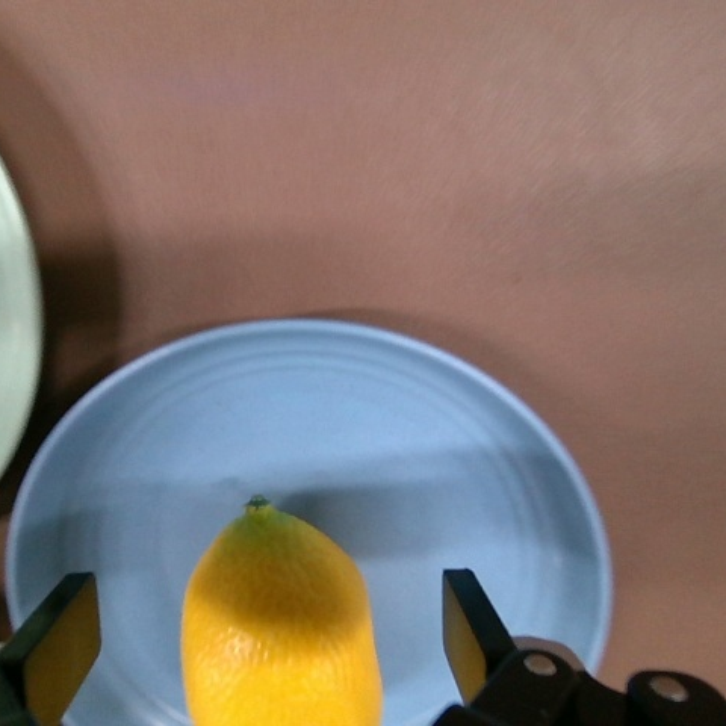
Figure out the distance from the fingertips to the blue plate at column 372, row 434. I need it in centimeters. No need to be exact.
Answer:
6
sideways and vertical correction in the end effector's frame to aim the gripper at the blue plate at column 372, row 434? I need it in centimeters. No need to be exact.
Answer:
3 to the right, 3 up
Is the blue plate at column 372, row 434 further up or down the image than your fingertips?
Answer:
up
